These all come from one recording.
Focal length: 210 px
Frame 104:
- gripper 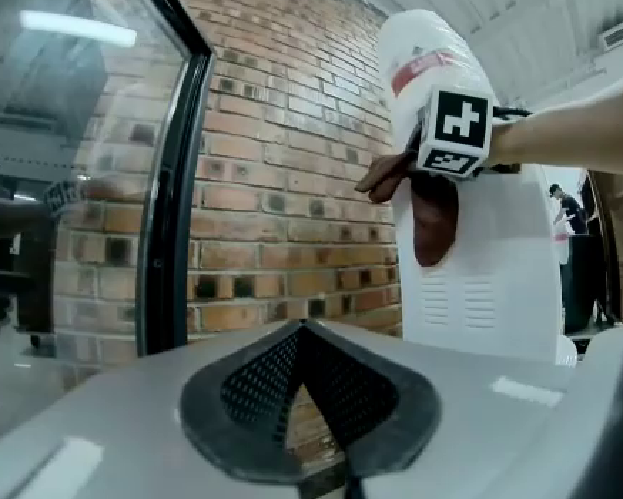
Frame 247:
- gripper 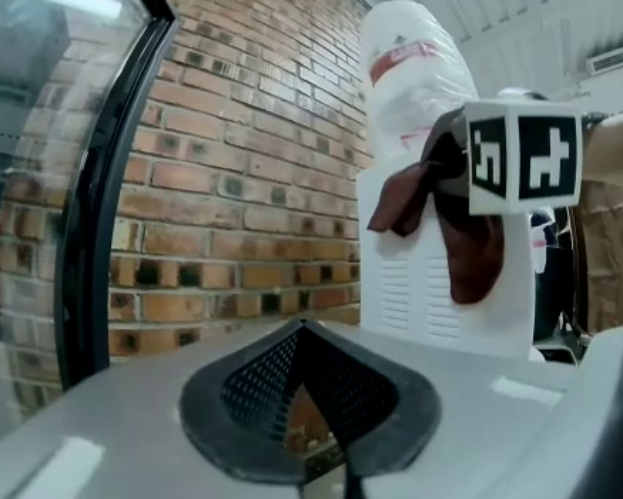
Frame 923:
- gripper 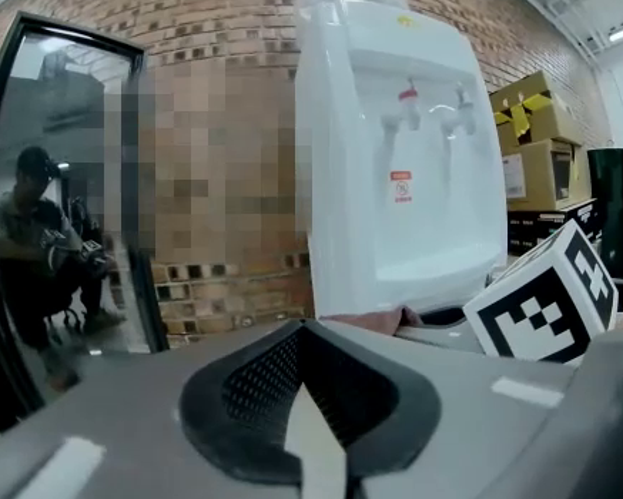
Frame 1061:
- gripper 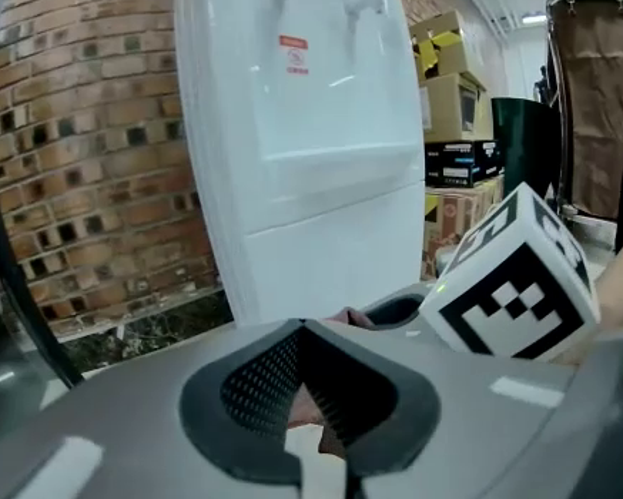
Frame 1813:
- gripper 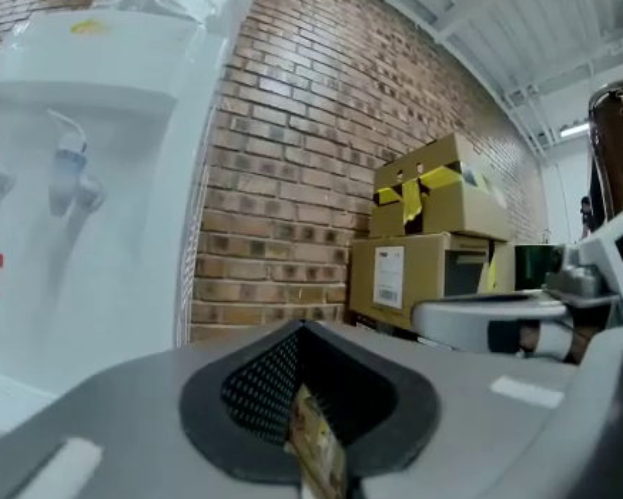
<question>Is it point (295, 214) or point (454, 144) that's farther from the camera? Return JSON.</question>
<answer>{"value": "point (295, 214)"}</answer>
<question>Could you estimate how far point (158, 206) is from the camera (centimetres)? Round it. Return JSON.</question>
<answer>{"value_cm": 13}</answer>
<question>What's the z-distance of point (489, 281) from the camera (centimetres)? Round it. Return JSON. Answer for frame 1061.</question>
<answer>{"value_cm": 8}</answer>
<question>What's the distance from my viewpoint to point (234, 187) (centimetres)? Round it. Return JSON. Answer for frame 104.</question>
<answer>{"value_cm": 42}</answer>
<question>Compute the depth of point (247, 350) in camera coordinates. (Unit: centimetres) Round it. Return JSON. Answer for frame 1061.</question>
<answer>{"value_cm": 8}</answer>
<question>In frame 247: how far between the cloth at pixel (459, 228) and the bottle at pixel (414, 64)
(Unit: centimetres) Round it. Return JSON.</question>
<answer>{"value_cm": 34}</answer>
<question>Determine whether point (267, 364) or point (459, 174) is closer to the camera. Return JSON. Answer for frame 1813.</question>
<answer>{"value": "point (267, 364)"}</answer>
